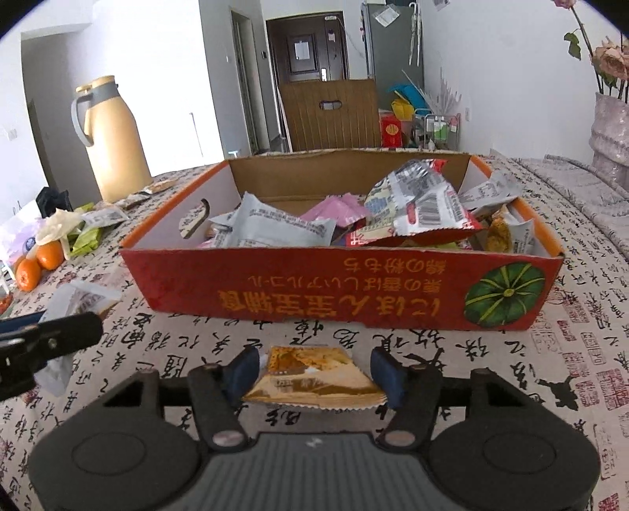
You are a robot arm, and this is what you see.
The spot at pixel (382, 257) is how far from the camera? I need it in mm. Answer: About 158 millimetres.
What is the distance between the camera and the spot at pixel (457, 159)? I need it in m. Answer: Somewhere near 0.306 metres.
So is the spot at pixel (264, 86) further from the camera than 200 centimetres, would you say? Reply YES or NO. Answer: YES
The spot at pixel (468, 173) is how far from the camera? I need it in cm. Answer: It's roughly 30.5 centimetres from the lens.
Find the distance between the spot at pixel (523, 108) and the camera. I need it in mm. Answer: Depth: 827 millimetres.
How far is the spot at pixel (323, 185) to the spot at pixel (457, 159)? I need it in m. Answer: roughly 0.176 metres
